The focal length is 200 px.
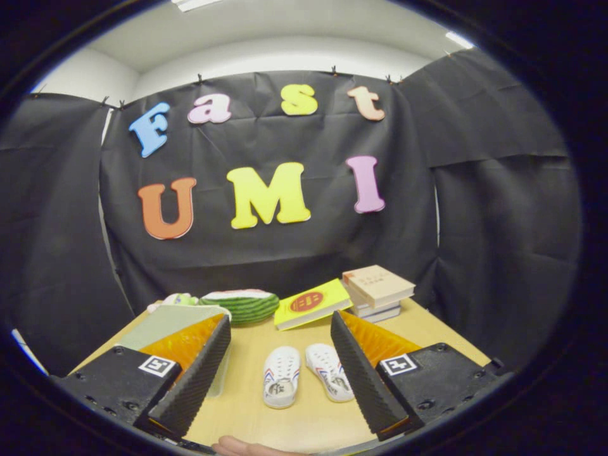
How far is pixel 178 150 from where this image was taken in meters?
0.796

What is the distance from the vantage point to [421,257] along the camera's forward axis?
100.0 centimetres

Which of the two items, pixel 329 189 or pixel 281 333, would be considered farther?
pixel 329 189

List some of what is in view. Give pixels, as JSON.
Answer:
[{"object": "small square black-and-white marker", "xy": [158, 365]}, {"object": "storage box", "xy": [172, 323]}]

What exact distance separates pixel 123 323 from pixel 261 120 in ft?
4.924

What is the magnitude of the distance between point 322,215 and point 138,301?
3.928ft

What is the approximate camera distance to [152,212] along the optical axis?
0.809 metres

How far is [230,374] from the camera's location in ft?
1.242

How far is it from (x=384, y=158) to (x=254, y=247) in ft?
2.669

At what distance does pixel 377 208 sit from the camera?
3.116 ft

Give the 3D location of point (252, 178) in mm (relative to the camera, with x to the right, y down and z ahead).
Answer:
(-228, -258, 874)

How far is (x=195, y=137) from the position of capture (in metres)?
0.802

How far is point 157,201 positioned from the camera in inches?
31.80

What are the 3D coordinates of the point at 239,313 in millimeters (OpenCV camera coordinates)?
(-208, 332, 604)

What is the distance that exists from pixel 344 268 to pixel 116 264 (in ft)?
4.245

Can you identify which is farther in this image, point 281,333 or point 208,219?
point 208,219

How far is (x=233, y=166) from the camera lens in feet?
2.802
